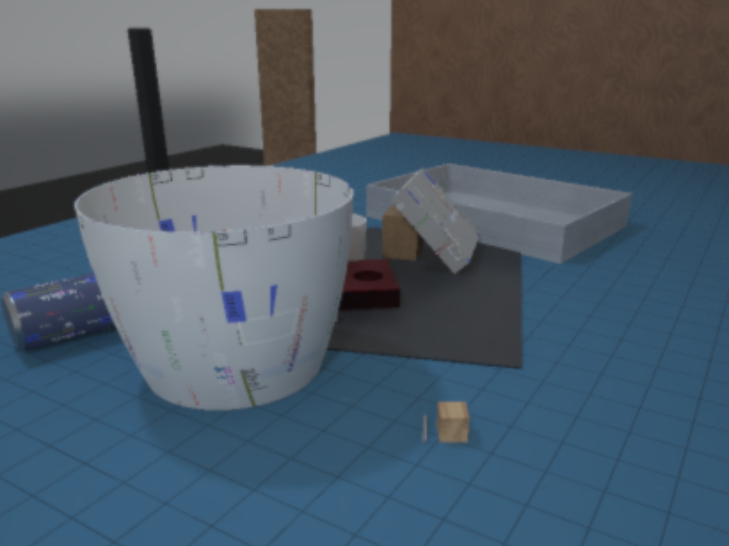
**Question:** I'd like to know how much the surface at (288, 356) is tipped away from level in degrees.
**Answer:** 75°

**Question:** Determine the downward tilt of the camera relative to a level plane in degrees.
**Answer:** 21°

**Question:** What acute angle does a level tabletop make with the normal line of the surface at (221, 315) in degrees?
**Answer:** 9°

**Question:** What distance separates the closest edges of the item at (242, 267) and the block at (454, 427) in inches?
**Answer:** 4.0in

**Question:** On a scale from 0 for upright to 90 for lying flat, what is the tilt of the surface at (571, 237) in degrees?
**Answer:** 1°

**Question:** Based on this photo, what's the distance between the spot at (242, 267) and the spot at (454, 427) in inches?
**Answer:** 7.0in

